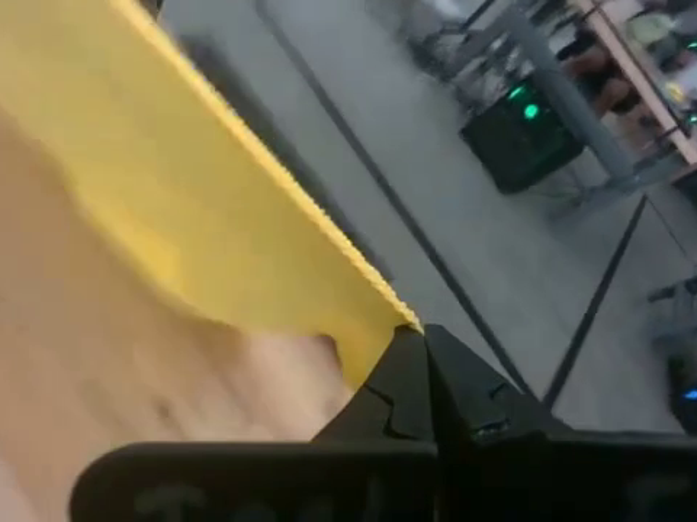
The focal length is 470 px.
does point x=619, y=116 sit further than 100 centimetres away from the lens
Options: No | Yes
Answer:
Yes
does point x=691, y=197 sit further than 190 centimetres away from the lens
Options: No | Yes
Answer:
Yes
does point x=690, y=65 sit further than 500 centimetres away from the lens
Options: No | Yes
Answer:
No
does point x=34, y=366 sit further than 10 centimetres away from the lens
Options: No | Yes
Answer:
Yes
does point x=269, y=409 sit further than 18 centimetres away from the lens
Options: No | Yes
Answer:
Yes
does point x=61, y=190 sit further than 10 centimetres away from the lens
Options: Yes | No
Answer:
Yes
